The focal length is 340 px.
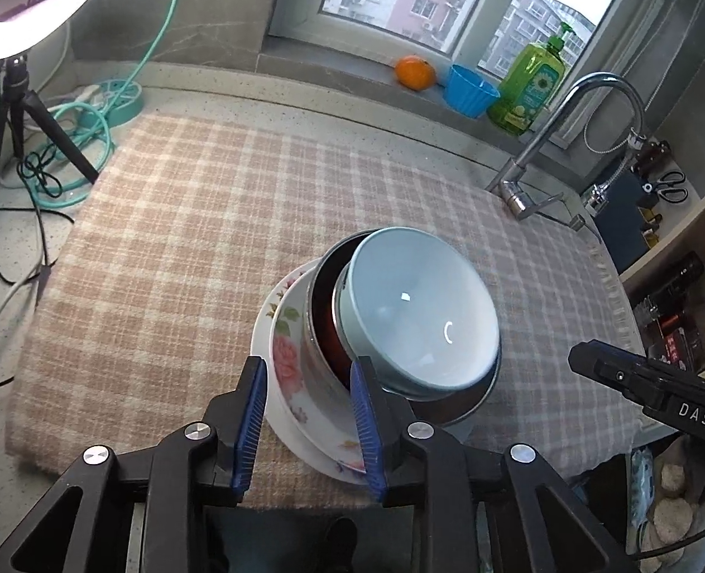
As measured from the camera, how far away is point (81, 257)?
0.24 meters

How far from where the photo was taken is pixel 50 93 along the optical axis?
325 millimetres

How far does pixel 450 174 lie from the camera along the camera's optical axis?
1.942ft

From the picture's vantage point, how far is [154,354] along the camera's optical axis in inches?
9.31

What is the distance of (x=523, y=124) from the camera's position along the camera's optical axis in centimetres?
60.3

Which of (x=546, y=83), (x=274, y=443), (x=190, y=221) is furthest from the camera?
(x=546, y=83)

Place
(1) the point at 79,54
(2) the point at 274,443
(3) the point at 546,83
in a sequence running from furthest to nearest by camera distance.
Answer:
(3) the point at 546,83 > (1) the point at 79,54 > (2) the point at 274,443

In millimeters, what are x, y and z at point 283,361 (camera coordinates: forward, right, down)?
(225, -46, 51)

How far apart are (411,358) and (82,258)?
292 millimetres

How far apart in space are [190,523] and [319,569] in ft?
3.69

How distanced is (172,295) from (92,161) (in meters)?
0.26

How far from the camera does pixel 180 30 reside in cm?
38.4

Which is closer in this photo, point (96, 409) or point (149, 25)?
point (96, 409)

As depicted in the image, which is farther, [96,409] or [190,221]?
[190,221]

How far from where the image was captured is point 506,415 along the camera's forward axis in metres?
0.33

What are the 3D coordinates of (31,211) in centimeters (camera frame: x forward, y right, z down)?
(26.5, -37.5, -8.7)

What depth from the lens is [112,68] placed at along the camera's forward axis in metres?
0.40

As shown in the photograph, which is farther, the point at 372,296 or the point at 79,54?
the point at 79,54

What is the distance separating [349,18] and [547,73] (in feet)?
1.32

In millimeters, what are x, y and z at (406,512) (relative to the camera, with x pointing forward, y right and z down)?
(1032, 217, 808)

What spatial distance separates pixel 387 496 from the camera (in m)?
0.07

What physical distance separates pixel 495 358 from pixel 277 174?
1.015 feet

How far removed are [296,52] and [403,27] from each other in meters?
0.24
